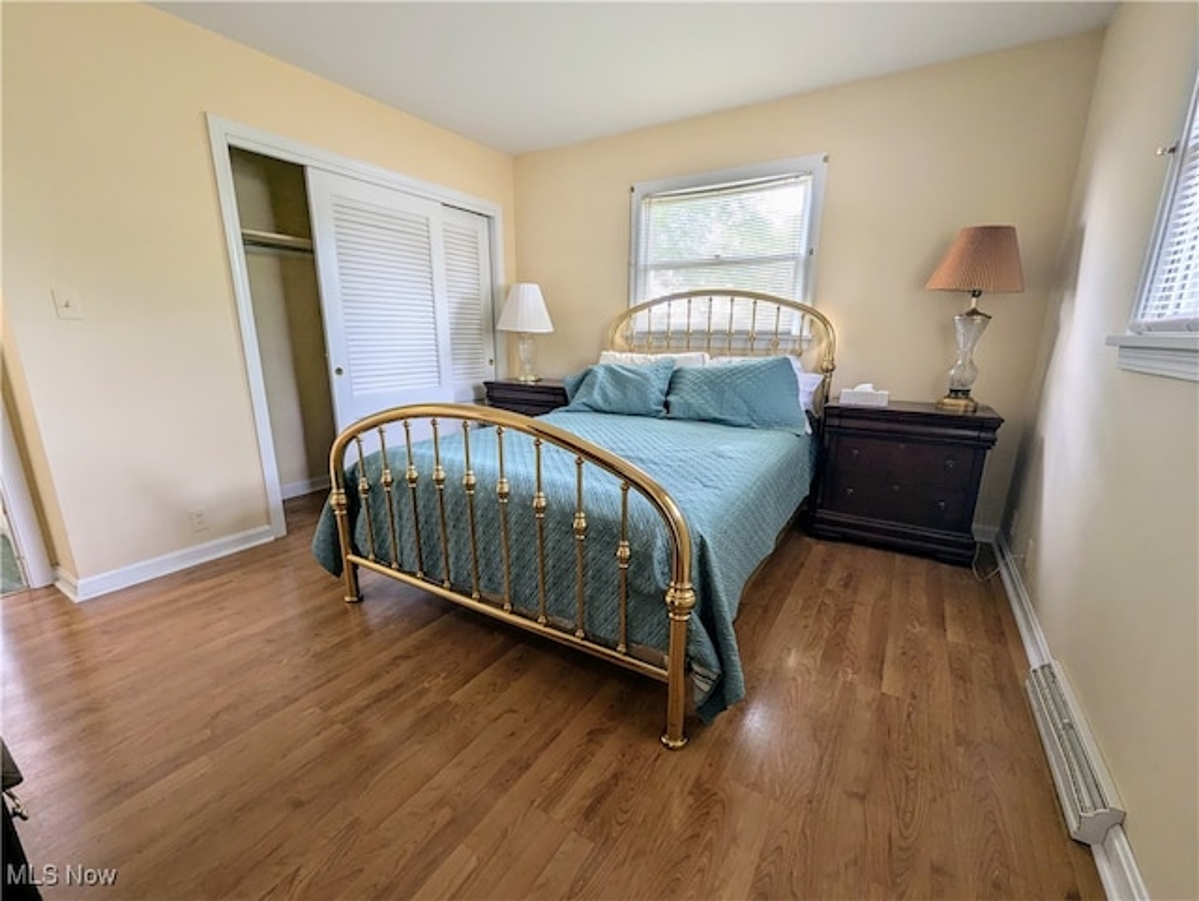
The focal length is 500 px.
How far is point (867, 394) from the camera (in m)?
2.613
